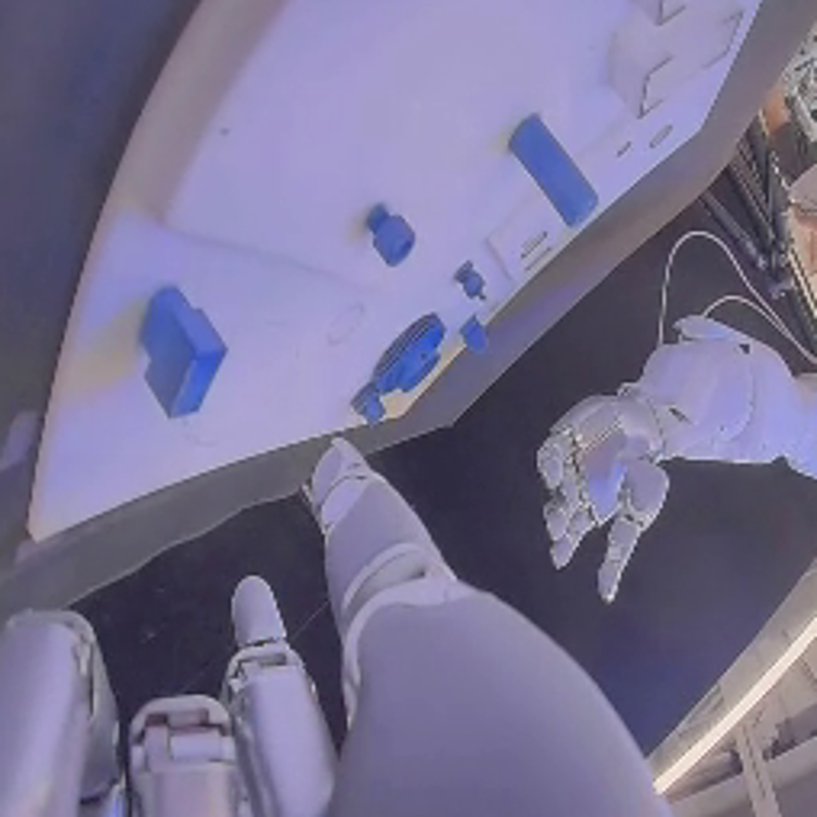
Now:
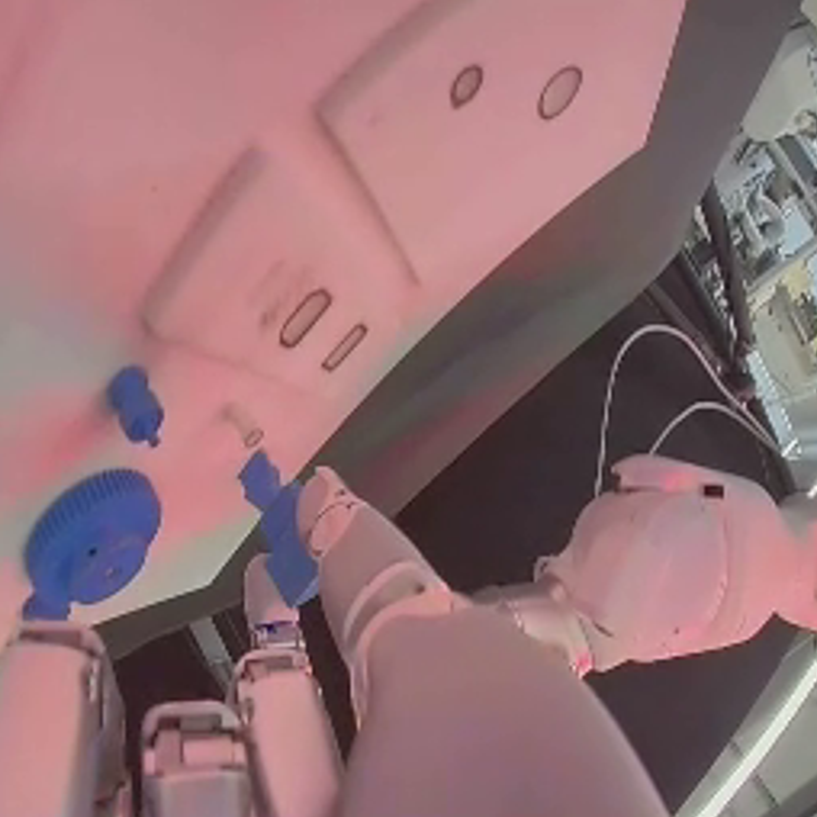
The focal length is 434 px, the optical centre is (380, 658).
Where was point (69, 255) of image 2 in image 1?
[480, 223]
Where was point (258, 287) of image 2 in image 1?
[516, 240]
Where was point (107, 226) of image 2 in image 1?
[494, 215]
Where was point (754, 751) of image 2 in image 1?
[800, 638]
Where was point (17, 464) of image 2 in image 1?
[409, 308]
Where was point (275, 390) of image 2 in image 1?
[491, 288]
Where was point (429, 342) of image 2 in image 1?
[557, 260]
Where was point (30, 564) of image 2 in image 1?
[379, 369]
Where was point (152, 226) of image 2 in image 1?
[502, 216]
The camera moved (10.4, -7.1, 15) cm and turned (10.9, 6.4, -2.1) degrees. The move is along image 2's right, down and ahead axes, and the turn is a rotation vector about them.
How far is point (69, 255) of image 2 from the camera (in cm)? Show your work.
Same point in image 1: (480, 223)
Lens distortion: too large to triangulate
Depth by eye ≈ 6.4 cm
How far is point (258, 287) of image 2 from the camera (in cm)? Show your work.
Same point in image 1: (516, 240)
Lens distortion: too large to triangulate
Depth by eye ≈ 11.3 cm
